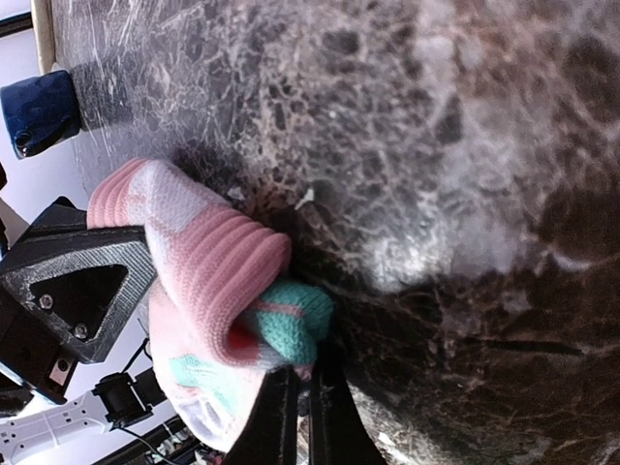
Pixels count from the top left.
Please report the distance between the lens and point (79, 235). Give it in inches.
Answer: Around 4.1 in.
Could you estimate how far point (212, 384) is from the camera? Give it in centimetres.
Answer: Around 11.1 cm.
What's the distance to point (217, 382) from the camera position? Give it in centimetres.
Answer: Around 10.8 cm.
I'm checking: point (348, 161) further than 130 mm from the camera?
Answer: No.
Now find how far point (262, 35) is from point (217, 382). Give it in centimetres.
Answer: Around 10.8 cm.
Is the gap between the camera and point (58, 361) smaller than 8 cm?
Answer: No.
